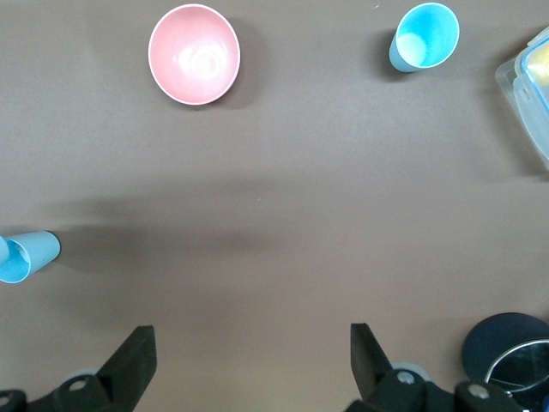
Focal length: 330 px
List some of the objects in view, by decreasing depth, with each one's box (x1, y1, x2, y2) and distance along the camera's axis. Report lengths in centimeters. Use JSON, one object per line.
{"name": "light blue cup", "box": [0, 231, 61, 283], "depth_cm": 51.1}
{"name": "pink bowl", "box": [148, 4, 240, 105], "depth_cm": 50.4}
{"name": "black round container", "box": [462, 312, 549, 410], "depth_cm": 47.7}
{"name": "light blue cup", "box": [389, 3, 460, 72], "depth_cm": 46.4}

